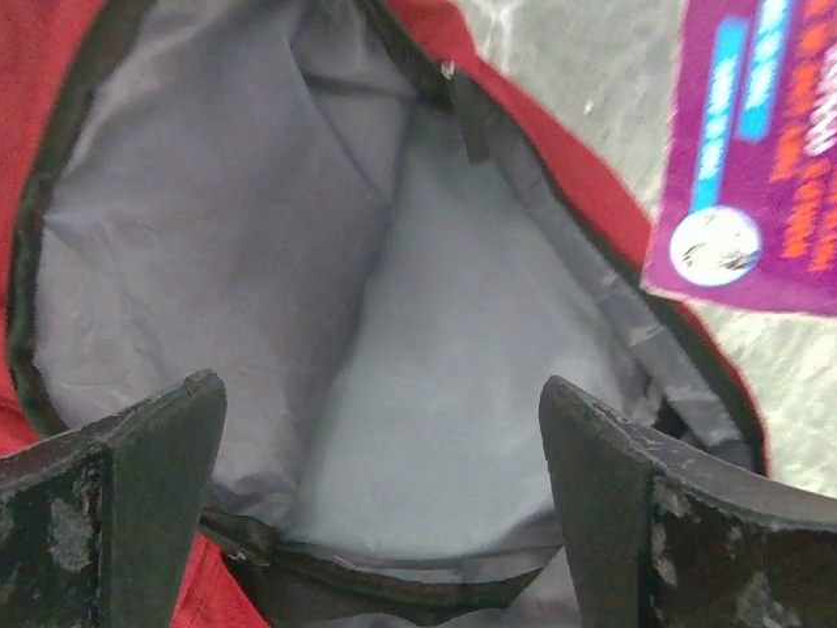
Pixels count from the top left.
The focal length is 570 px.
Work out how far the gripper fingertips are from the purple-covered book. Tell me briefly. Distance from the fingertips to the purple-covered book: 4.7 inches.
